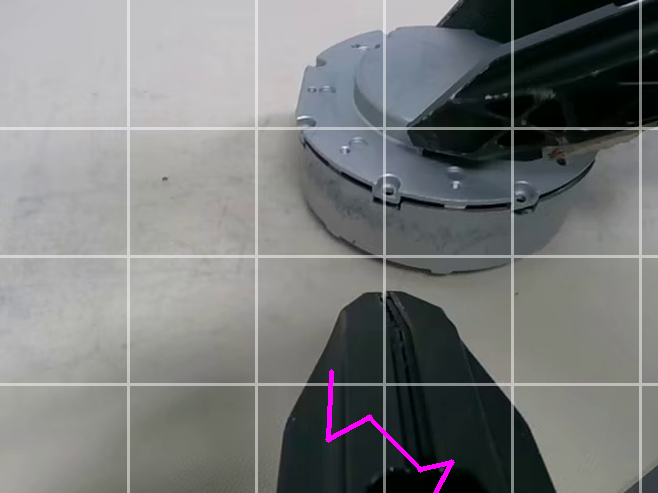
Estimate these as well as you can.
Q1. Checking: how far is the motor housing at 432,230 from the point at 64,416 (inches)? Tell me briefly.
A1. About 4.1 inches.

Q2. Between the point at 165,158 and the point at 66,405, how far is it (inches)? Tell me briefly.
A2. 3.9 inches

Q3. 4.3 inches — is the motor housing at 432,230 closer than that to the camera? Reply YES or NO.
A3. NO.

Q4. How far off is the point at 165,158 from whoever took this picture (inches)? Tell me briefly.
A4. Roughly 7.7 inches.

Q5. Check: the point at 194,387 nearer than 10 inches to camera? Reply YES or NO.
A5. YES.

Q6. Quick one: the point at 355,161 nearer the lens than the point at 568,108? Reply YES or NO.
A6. NO.

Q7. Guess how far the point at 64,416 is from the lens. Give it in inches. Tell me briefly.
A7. 5.0 inches from the camera.

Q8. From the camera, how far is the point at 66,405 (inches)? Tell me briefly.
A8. Approximately 5.1 inches.

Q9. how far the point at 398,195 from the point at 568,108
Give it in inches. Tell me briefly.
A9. Roughly 1.7 inches.

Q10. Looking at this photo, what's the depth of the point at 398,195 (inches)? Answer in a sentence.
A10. It's about 5.3 inches away.

